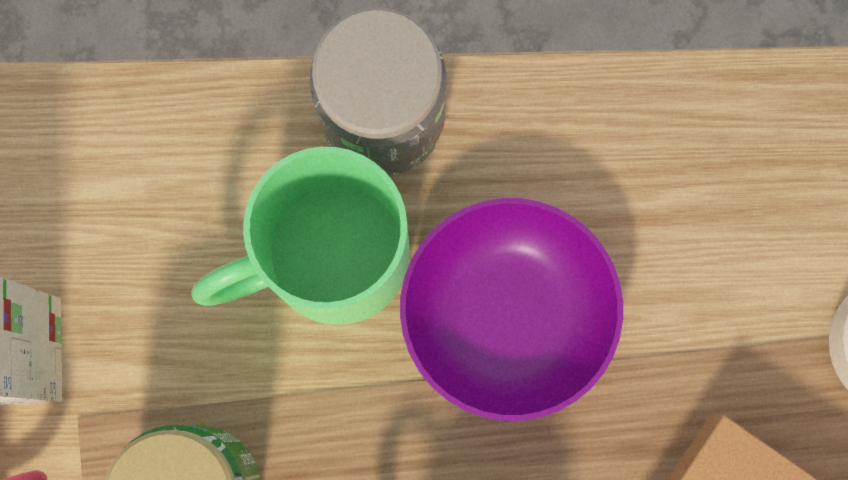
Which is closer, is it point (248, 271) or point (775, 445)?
point (248, 271)

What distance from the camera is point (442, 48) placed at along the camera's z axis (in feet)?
5.285

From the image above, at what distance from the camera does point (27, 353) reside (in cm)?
70.3

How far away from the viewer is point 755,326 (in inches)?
30.33

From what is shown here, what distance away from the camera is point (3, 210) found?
0.780m

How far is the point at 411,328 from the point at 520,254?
0.247 ft

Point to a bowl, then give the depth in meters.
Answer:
(511, 309), 0.766 meters

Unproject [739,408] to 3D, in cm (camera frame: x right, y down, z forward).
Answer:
(16.9, 9.0, 76.3)

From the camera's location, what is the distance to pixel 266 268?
2.362ft

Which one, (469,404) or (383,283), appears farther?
(469,404)

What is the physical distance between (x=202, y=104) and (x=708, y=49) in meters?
0.283

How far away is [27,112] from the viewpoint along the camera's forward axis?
78.7 centimetres

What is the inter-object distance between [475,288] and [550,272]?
0.041 meters

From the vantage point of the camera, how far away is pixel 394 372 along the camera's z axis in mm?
768

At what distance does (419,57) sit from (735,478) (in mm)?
265

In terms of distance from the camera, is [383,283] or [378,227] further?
[378,227]

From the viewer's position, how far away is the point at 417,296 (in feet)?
2.463

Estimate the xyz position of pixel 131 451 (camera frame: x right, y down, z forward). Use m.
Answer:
(-0.137, 0.099, 0.668)
